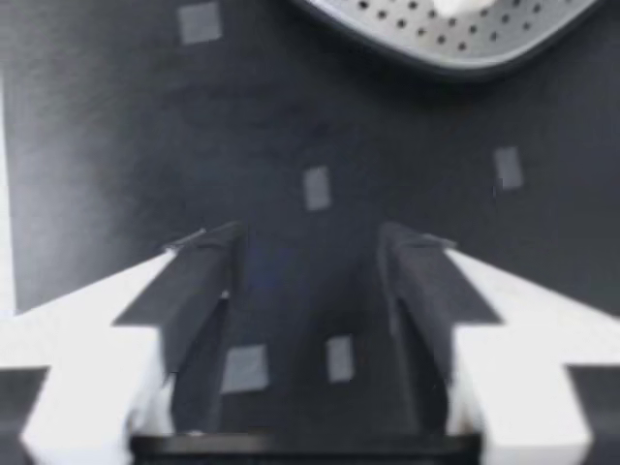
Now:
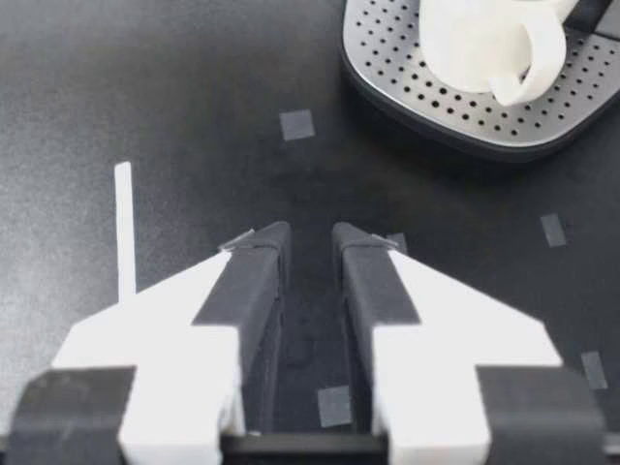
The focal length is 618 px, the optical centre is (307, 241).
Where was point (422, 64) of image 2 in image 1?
out of view
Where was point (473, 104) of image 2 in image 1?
[416, 4]
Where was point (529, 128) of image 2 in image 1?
[483, 40]
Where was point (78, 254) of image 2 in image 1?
out of view
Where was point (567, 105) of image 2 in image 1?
[537, 9]
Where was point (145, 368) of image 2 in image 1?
on the gripper
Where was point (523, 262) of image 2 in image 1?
[467, 206]
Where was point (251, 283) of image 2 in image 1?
moved
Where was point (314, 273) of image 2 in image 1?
[216, 215]
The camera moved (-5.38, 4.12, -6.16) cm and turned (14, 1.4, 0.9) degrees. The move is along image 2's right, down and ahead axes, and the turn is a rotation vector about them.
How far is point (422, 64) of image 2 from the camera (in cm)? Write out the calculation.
In image 1: out of view, so can't triangulate
Estimated depth ~ 35.2 cm
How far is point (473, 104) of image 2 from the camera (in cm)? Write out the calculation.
In image 1: (416, 4)
Lens distortion: small
Corrected for the turn = (416, 4) rotated by (-14, -1.4, -0.9) degrees = (392, 164)
Parallax in x = 392 - 473 = -81 px
Pixels from centre = 392 - 307 = 85 px
Depth = (focal length * move right - pixels from centre * move ahead) / parallax = (618 * (-5.38) - 85 * (-6.16)) / (-81) = (-3324.84 - (-523.6)) / (-81) = -2801.24 / (-81) = 34.6 cm
